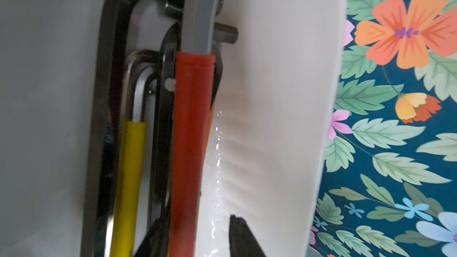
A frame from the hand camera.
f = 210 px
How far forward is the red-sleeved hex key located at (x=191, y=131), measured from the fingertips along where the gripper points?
0.006 meters.
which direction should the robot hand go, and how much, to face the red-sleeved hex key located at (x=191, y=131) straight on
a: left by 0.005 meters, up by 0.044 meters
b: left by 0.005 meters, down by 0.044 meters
a
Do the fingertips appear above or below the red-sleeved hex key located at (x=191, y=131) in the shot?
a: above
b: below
b
